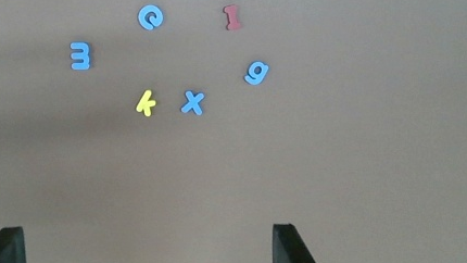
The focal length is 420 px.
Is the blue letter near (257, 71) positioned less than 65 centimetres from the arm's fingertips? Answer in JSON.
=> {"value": true}
